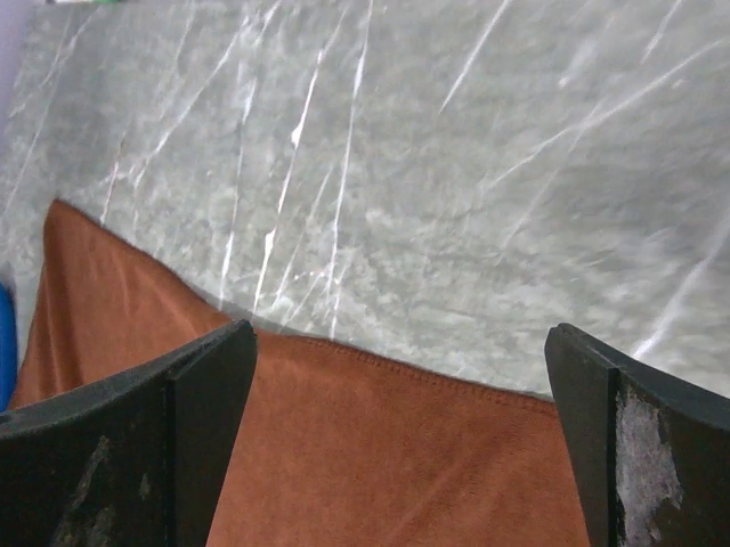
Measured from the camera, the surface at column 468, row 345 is 9.5 inches away.
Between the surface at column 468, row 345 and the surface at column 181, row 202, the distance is 10.5 inches.
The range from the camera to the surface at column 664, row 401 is 3.0 inches.
